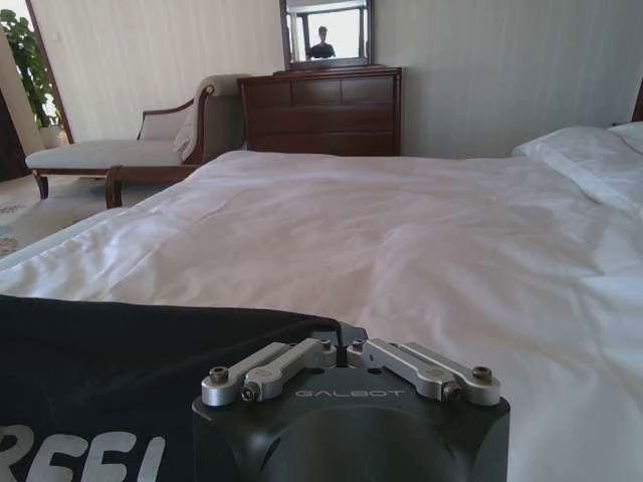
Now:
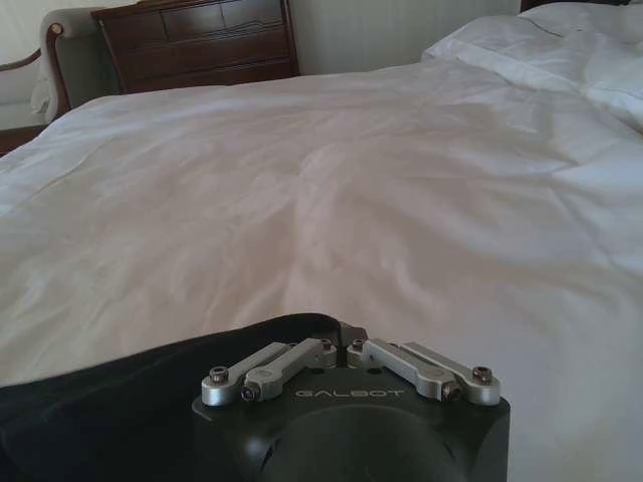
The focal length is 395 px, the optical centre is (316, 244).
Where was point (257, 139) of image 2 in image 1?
[354, 209]
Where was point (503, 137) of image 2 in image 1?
[552, 241]
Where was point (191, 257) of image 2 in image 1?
[296, 288]
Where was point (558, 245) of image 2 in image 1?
[561, 331]
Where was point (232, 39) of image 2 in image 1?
[346, 110]
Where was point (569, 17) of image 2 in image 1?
out of view
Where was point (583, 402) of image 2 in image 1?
[534, 428]
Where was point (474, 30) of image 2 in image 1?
[563, 138]
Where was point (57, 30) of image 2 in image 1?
[210, 90]
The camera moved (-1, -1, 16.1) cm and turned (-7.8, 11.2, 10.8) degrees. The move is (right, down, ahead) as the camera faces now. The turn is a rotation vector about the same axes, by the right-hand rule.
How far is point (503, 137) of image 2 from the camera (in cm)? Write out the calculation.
Match in image 1: (552, 241)
Lens distortion: small
Without the rotation = (552, 241) rotated by (7.8, -11.2, -10.8) degrees = (451, 155)
Parallax in x = 451 − 503 = -52 px
Pixels from centre = 451 − 316 = 135 px
Depth = (focal length × move right − pixels from centre × move ahead) / parallax = (395 × (-1) − 135 × 16.1) / (-52) = (-395 − 2173.5) / (-52) = -2568.5 / (-52) = 49.4 cm
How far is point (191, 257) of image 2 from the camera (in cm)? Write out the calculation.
Match in image 1: (296, 288)
Lens distortion: small
Without the rotation = (296, 288) rotated by (7.8, -11.2, -10.8) degrees = (221, 245)
Parallax in x = 221 − 191 = 30 px
Pixels from centre = 221 − 316 = -95 px
Depth = (focal length × move right − pixels from centre × move ahead) / parallax = (395 × (-1) − (-95) × 16.1) / 30 = (-395 − (-1529.5)) / 30 = 1134.5 / 30 = 37.8 cm
